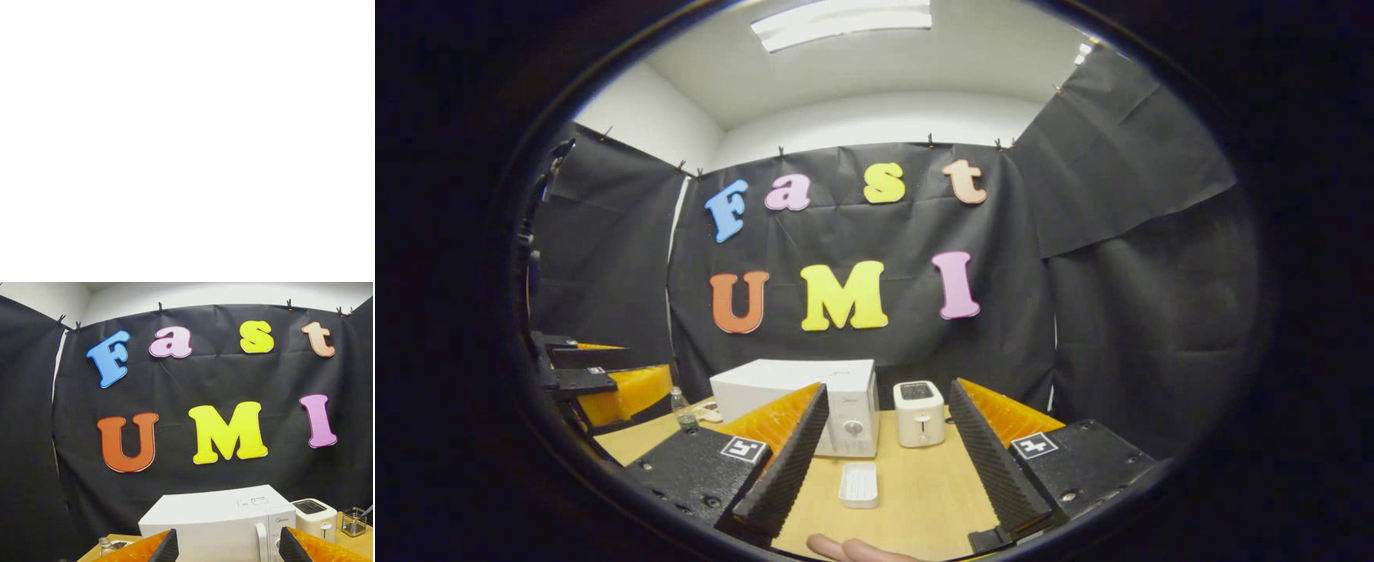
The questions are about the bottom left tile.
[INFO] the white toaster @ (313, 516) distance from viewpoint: 0.481 m
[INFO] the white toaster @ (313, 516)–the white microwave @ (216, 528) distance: 0.313 m
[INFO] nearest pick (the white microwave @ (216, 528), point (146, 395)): The white microwave @ (216, 528)
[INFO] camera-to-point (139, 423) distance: 0.984 m
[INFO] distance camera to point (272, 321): 1.035 m
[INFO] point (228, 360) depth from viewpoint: 1.012 m
